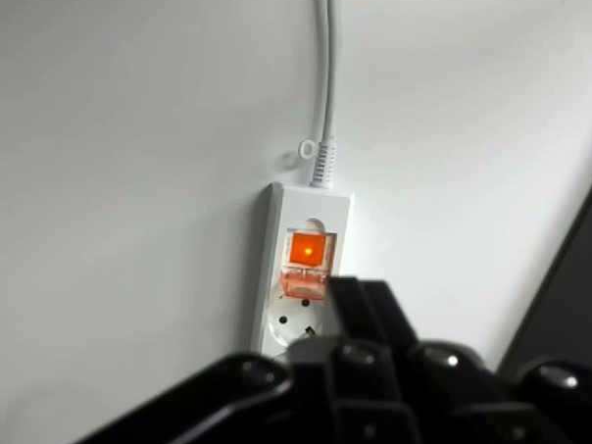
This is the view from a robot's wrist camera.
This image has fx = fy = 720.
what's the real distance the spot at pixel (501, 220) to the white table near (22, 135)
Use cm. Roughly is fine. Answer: Straight line: 33 cm.
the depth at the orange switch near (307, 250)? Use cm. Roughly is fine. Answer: I'd say 47 cm.
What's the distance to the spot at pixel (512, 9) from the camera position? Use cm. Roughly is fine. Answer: 50 cm.
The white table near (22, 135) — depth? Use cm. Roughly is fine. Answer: The camera is 45 cm from the white table near (22, 135).
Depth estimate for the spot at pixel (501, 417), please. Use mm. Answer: The camera is 105 mm from the spot at pixel (501, 417).
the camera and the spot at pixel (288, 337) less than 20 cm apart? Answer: no
